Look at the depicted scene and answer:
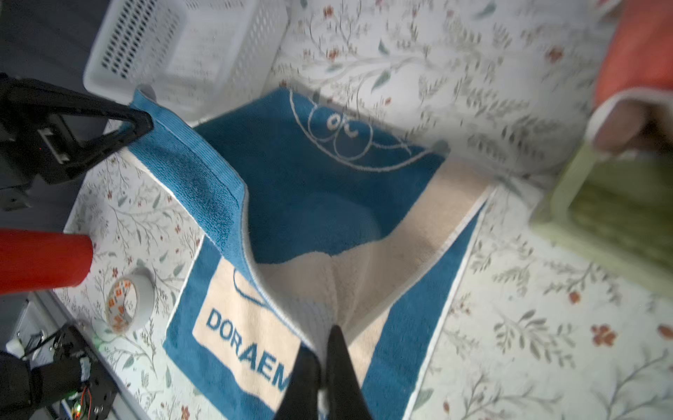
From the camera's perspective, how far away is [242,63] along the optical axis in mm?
326

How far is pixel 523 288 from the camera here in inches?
8.84

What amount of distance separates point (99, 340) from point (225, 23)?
610 millimetres

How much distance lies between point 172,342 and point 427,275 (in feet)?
1.289

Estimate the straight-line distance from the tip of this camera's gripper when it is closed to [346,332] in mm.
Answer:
27

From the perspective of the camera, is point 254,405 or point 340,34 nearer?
point 254,405

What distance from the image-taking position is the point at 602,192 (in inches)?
8.43

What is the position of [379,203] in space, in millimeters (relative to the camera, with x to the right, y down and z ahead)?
(63, -1, 277)

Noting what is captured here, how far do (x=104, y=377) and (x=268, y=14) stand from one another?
62.2cm

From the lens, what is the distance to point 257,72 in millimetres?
364

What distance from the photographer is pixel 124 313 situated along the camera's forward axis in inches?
15.95

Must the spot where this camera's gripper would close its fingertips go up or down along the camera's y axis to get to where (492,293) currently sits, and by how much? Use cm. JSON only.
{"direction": "down", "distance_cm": 3.2}

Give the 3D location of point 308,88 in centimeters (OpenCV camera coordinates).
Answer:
(-2.5, -16.7, 36.0)

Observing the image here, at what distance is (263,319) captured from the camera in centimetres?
32.2

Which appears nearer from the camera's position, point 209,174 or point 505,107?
point 209,174

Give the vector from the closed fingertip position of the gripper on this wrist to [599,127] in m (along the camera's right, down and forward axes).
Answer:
(0.166, -0.094, 0.048)

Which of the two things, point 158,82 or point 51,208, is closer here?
point 158,82

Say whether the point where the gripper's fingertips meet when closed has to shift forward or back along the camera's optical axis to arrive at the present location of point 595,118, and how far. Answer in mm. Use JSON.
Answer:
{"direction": "forward", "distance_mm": 48}

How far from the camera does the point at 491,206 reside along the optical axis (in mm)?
246

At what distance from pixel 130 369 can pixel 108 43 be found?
0.542m

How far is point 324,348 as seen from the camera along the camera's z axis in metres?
0.078

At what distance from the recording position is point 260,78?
37.9 cm

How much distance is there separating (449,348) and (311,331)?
22.5 cm

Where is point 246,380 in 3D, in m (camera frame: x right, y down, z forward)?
(-0.104, 0.220, 0.314)

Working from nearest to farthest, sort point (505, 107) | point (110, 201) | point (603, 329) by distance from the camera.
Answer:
point (603, 329) → point (505, 107) → point (110, 201)

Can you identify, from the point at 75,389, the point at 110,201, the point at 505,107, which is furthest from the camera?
the point at 110,201

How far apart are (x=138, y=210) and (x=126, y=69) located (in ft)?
0.843
